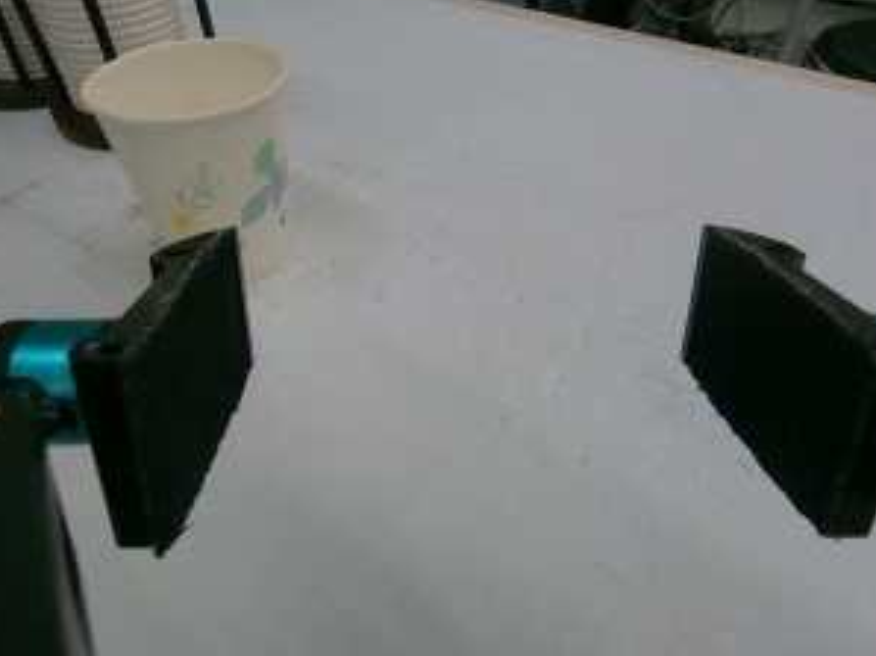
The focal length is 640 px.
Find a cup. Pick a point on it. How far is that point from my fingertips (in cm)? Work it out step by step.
Where the fingertips would meet: at (467, 339), depth ≈ 11.2 cm
Cup: at (195, 139), depth ≈ 21.4 cm
Ahead = object depth - fingertip depth = 21.4 - 11.2 = 10.2 cm
Right of the fingertips ≈ -8.3 cm
Down from the fingertips ≈ -6.1 cm
Total distance = sqrt(ahead^2 + right^2 + down^2) = sqrt(10.2^2 + (-8.3)^2 + (-6.1)^2) = 14.5 cm
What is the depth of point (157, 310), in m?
0.08
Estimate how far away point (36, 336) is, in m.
0.08
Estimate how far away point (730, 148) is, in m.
0.34
